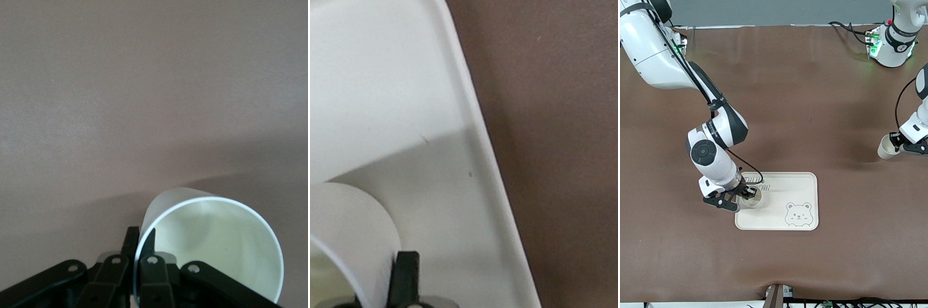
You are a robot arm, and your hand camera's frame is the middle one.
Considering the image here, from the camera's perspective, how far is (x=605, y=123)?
17.9 centimetres

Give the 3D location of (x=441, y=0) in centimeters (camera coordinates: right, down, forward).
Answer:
(-0.8, -5.8, 16.8)

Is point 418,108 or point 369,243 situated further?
point 418,108

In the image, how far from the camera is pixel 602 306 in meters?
0.190

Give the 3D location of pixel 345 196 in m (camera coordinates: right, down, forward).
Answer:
(-0.044, 0.016, 0.171)

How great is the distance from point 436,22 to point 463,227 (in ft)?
0.272

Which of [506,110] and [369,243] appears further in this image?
[506,110]

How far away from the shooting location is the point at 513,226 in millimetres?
182

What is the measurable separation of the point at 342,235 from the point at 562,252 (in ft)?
0.310

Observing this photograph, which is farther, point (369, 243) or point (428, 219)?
point (428, 219)

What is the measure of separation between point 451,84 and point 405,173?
41mm

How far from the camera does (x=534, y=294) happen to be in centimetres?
18.5

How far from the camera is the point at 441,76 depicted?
0.181 m

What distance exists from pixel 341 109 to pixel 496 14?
0.075 m

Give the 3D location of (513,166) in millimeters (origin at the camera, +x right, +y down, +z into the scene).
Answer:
(19, 5, 186)

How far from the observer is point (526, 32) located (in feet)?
0.582

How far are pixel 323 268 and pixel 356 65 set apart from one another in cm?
8.9

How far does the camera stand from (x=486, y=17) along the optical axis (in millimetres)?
178

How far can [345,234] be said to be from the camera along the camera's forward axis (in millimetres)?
133

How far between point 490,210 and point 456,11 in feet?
0.264

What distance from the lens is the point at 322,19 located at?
184mm
